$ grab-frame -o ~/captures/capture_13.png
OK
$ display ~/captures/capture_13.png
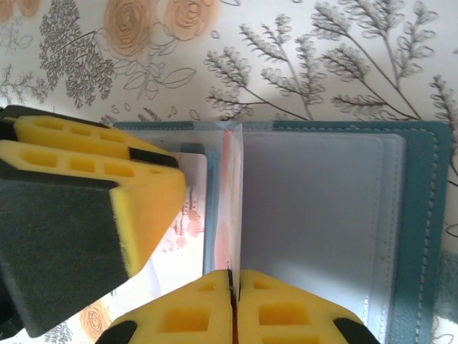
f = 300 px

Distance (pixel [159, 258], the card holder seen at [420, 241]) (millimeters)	124
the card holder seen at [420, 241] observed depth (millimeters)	99
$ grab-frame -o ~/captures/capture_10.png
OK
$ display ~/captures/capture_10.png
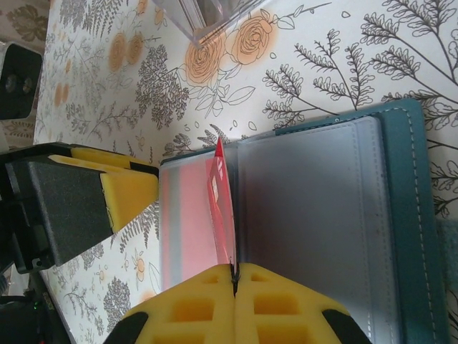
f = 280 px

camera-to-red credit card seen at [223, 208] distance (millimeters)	105
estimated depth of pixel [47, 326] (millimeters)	357
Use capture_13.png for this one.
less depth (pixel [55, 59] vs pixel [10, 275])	pixel [10, 275]
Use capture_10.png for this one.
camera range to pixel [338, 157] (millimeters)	107
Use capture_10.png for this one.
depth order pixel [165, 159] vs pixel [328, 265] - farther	pixel [165, 159]
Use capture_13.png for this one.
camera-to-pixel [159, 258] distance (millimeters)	165
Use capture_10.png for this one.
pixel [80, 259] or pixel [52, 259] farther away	pixel [80, 259]
